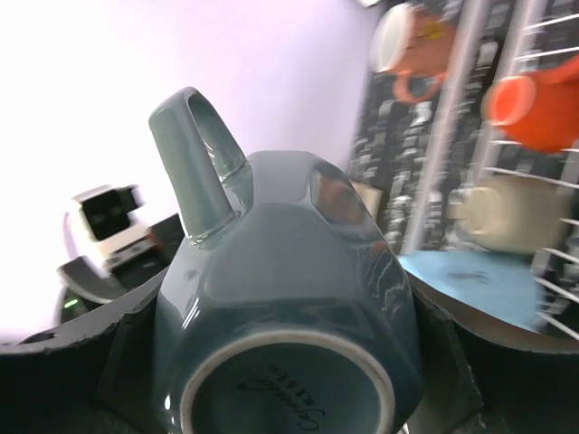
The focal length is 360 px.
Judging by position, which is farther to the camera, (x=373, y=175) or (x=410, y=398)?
(x=373, y=175)

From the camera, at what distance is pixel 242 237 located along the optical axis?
0.091m

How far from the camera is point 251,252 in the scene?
0.279 feet

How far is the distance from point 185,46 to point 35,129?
0.330 metres

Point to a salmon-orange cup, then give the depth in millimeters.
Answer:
[414, 47], 435 millimeters

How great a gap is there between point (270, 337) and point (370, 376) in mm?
24

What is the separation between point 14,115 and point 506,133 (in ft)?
2.625

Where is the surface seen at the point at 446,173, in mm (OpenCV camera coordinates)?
(208, -65, 479)

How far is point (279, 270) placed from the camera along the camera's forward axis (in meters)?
0.079

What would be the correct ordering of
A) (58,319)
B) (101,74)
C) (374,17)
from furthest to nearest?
(374,17) → (101,74) → (58,319)

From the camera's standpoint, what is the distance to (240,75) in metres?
0.728

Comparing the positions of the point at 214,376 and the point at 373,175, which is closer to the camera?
the point at 214,376

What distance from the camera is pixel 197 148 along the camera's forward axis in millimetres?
103

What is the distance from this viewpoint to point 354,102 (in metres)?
0.793

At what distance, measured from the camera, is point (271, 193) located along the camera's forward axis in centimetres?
10.8

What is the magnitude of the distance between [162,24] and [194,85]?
12.1cm

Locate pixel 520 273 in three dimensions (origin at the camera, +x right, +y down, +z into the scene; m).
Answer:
(0.188, 0.044, 0.290)

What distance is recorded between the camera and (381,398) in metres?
0.078
